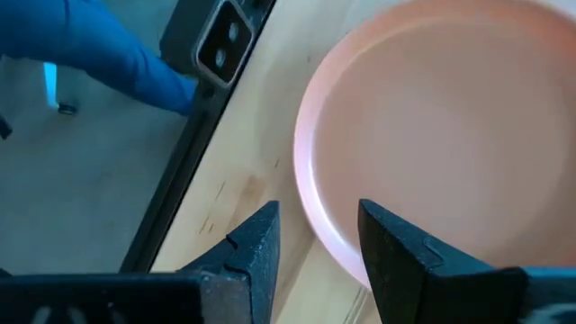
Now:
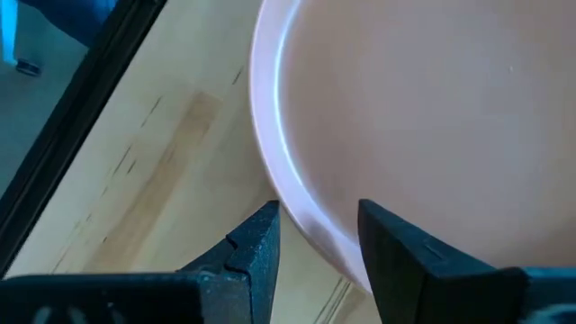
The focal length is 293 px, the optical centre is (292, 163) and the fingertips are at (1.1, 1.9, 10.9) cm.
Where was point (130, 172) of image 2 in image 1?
[210, 232]
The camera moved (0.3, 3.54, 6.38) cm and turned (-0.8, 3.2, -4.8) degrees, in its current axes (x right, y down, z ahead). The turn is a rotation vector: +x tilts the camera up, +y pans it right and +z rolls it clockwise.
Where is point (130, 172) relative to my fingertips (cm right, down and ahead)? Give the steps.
In image 1: (210, 232)
Lens distortion: small
With the camera's turn undone = (210, 232) rotated by (0.8, -3.2, 4.8) degrees = (187, 221)
Parallax in x = 187 − 130 = 57 px
Pixels from centre = 187 − 292 = -105 px
Depth = (focal length × move right − pixels from centre × move ahead) / parallax = (293 × 0.3 − (-105) × 6.38) / 57 = (87.9 − (-669.9)) / 57 = 757.8 / 57 = 13.3 cm
Right of the camera = (x − centre x) × depth / focal length = (130 − 292) × 13.3 / 293 = -7.4 cm
Down from the camera = (y − centre y) × depth / focal length = (172 − 163) × 13.3 / 293 = 0.4 cm
From the fingertips = (right, down, depth) − fingertips = (-7.4, 0.4, 13.3) − (1.1, 1.9, 10.9) = (-8.5, -1.5, 2.4) cm
Between the fingers? no
